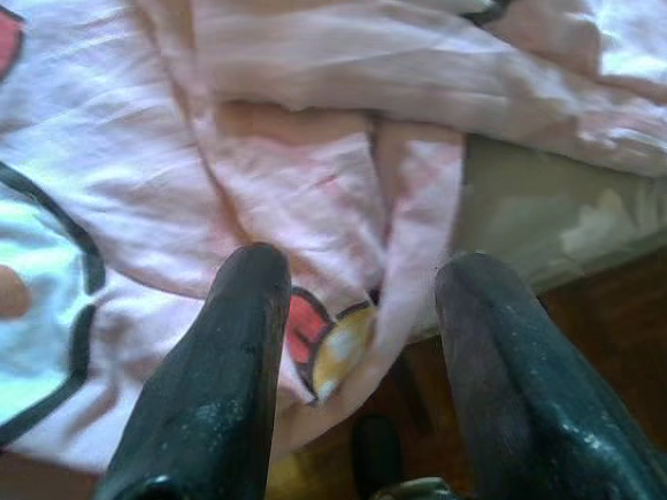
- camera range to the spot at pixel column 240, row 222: 248 mm.
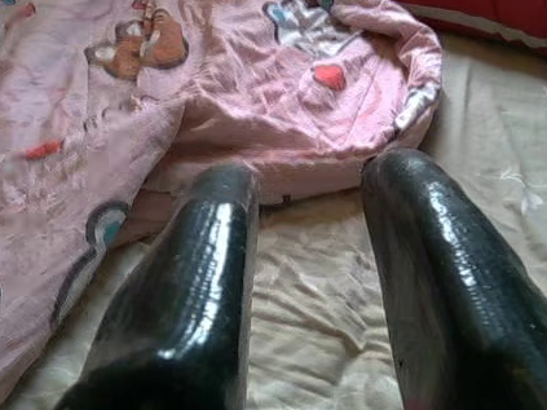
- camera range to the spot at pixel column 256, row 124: 618 mm.
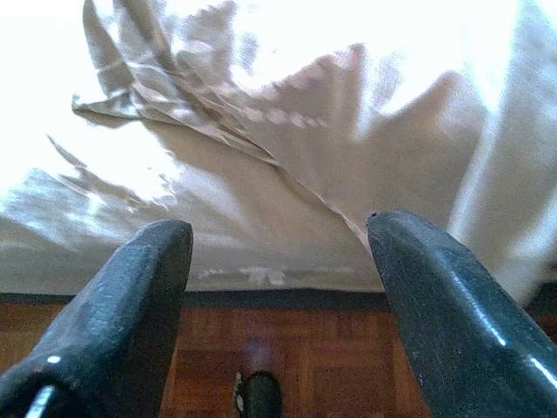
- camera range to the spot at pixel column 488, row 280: 63 mm.
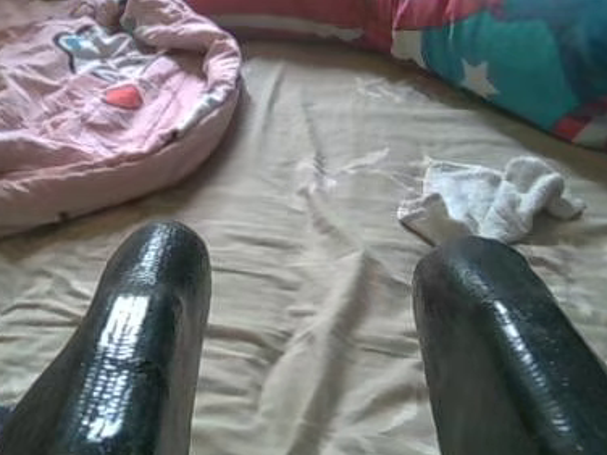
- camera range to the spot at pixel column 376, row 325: 604 mm.
